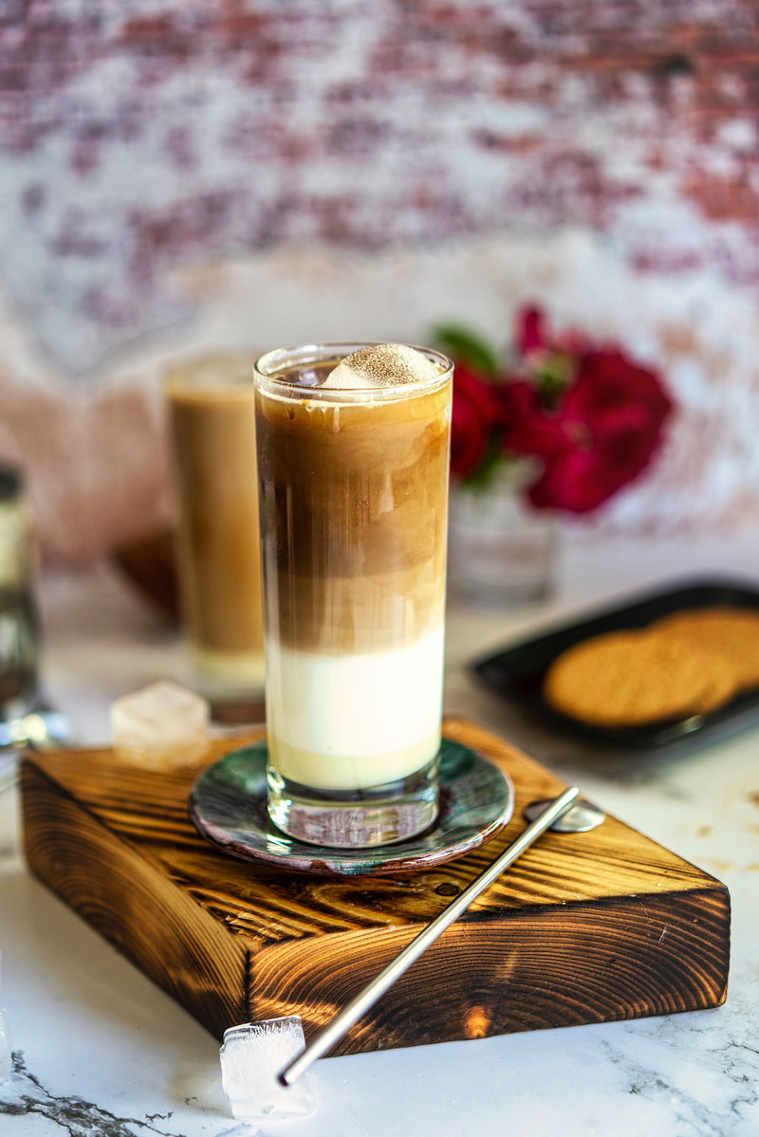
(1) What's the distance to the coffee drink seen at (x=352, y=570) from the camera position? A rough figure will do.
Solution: approximately 60 centimeters
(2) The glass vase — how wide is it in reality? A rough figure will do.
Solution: approximately 5 centimeters
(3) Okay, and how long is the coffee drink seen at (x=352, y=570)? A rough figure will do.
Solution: approximately 15 centimeters
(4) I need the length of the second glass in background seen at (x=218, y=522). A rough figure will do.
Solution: approximately 15 centimeters
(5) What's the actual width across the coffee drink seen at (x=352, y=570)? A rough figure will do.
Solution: approximately 6 centimeters
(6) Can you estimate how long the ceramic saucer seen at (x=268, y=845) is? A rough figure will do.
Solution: approximately 10 centimeters
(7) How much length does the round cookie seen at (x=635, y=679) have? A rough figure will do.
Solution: approximately 8 centimeters
